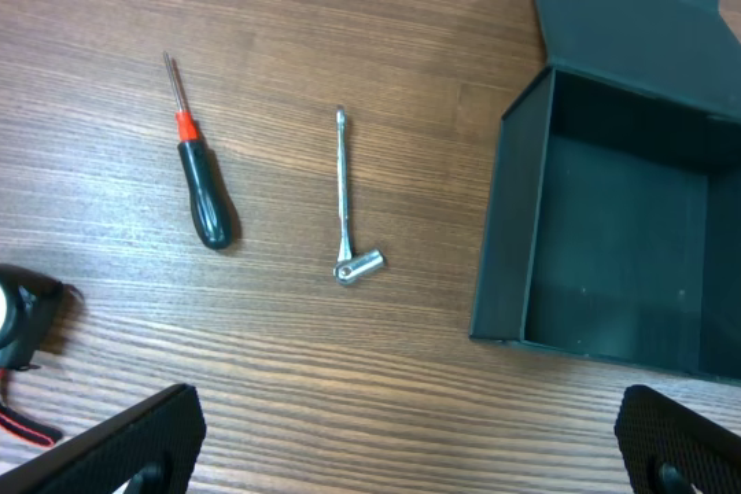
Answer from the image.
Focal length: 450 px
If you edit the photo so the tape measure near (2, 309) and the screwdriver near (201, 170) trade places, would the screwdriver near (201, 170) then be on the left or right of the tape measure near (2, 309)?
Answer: left
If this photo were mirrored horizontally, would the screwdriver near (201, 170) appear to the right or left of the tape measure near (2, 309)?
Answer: left
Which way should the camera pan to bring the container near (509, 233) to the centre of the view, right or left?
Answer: right
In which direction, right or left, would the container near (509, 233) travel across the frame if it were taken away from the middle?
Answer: right
